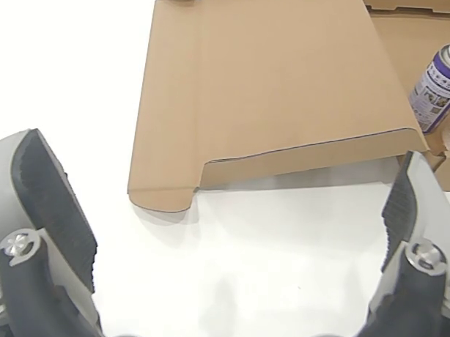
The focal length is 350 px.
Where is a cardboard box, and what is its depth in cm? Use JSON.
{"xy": [267, 75], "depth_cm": 38.3}
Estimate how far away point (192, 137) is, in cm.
36.1
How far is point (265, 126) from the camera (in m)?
0.34
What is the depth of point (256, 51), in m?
0.41
